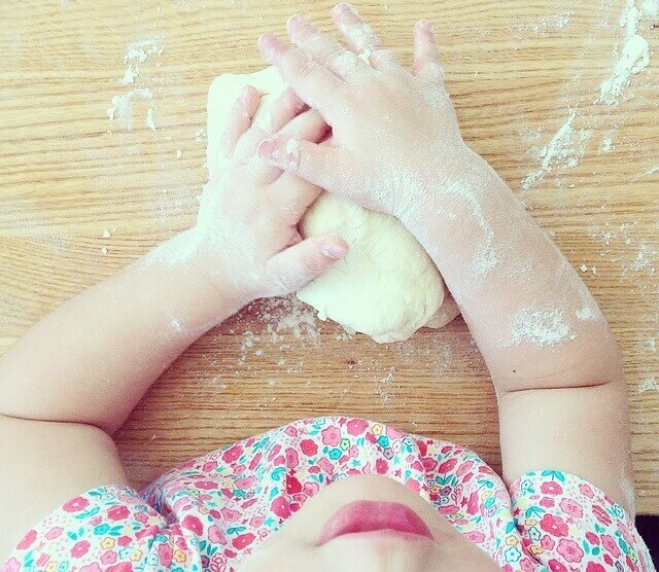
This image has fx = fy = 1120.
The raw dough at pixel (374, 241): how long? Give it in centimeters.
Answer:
Estimated 16.5 cm.
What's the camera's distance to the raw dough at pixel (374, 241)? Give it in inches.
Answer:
Roughly 22.7 in from the viewpoint.
